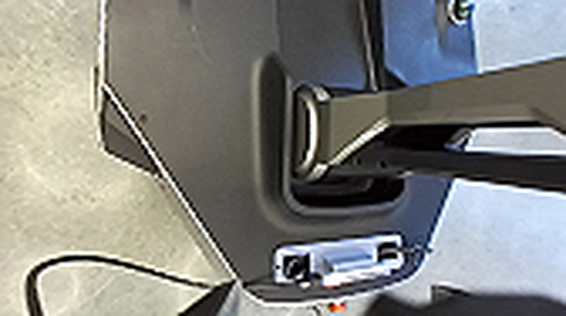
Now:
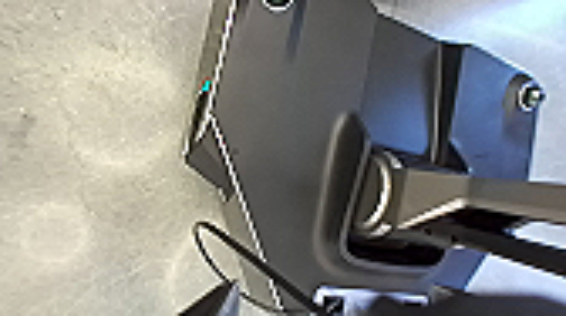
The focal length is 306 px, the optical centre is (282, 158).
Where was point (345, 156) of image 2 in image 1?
[270, 100]
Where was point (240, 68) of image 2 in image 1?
[128, 26]
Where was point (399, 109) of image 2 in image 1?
[326, 47]
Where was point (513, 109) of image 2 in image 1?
[447, 25]
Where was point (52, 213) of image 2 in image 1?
out of view
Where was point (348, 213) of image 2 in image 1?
[286, 160]
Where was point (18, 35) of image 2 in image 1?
out of view
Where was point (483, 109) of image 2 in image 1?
[414, 30]
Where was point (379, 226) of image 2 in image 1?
[315, 166]
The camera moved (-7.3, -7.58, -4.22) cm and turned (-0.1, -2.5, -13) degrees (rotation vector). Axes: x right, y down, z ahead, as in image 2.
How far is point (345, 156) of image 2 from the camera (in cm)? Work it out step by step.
Same point in image 1: (270, 100)
Lens distortion: small
Corrected for the turn = (270, 100) rotated by (0.1, 2.5, 13) degrees = (297, 100)
Parallax in y = 100 − 156 = -56 px
Pixels from centre = 100 − 158 = -58 px
Depth = (focal length × move down − pixels from centre × move ahead) / parallax = (306 × (-7.58) − (-58) × (-4.22)) / (-56) = (-2319.48 − 244.76) / (-56) = -2564.24 / (-56) = 45.8 cm
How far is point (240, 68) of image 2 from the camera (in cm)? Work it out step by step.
Same point in image 1: (128, 26)
Lens distortion: small
Corrected for the turn = (128, 26) rotated by (0.1, 2.5, 13) degrees = (177, -1)
Parallax in y = -1 − 68 = -69 px
Pixels from centre = -1 − 158 = -159 px
Depth = (focal length × move down − pixels from centre × move ahead) / parallax = (306 × (-7.58) − (-159) × (-4.22)) / (-69) = (-2319.48 − 670.98) / (-69) = -2990.46 / (-69) = 43.3 cm
